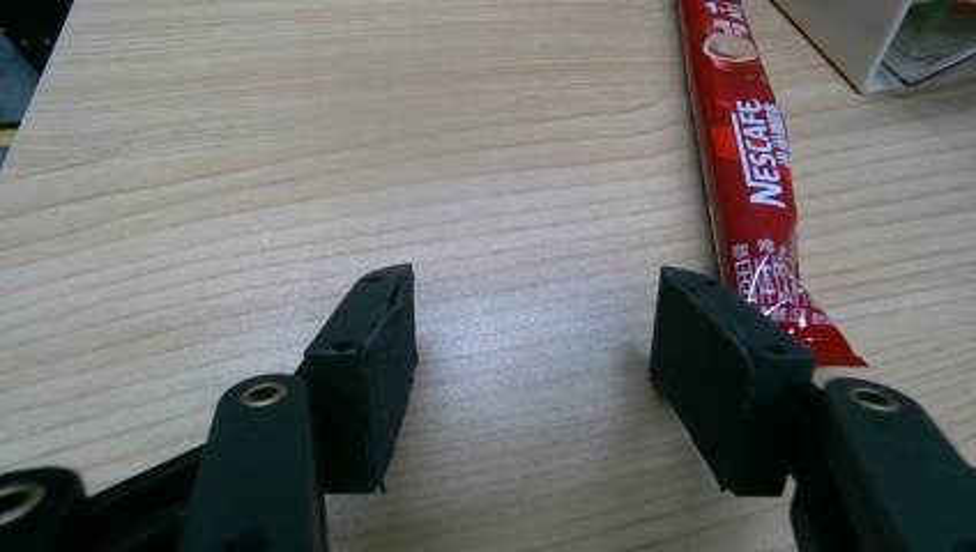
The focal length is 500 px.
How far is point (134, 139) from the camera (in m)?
0.139
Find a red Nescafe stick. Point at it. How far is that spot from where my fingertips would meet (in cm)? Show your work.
Where the fingertips would meet: at (533, 304), depth: about 11.2 cm
Red Nescafe stick: at (744, 146), depth: about 12.3 cm
Ahead = object depth - fingertip depth = 12.3 - 11.2 = 1.1 cm
Right of the fingertips: about 5.3 cm
Down from the fingertips: about -3.9 cm
Straight-line distance = sqrt(ahead^2 + right^2 + down^2) = sqrt(1.1^2 + 5.3^2 + (-3.9)^2) = 6.7 cm
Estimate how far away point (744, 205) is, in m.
0.114
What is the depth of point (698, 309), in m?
0.075
